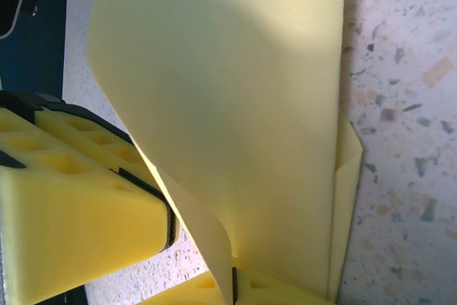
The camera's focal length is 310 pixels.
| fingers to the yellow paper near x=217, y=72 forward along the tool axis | 2.8 cm. |
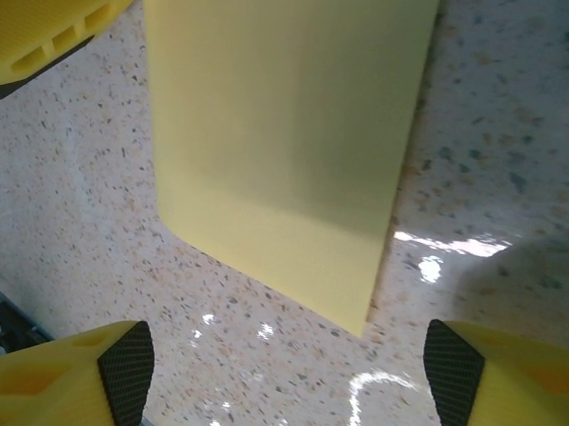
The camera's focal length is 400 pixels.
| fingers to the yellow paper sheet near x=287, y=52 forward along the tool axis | 4.0 cm. |
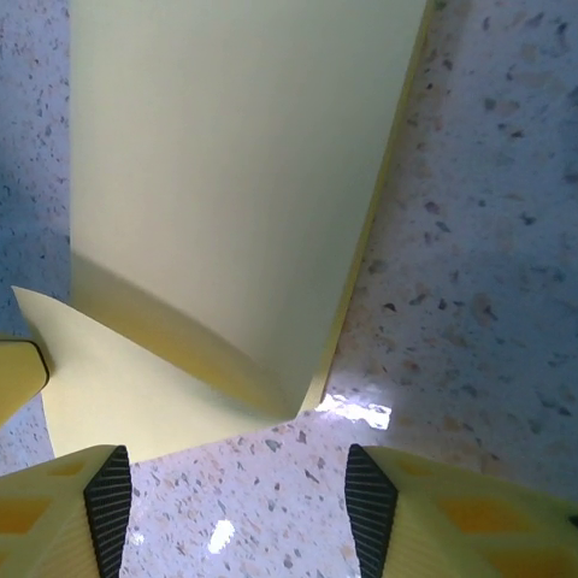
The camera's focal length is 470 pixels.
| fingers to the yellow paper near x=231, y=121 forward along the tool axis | 4.4 cm. |
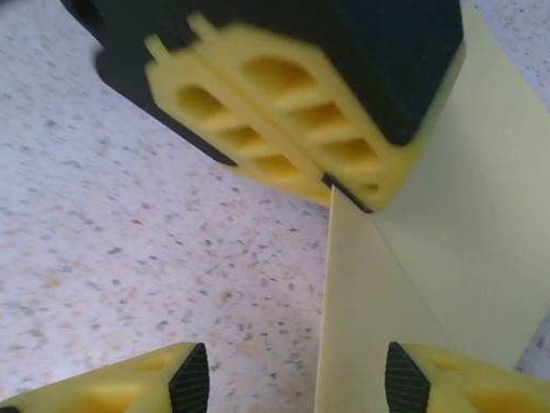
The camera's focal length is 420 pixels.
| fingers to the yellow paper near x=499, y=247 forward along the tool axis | 7.1 cm. |
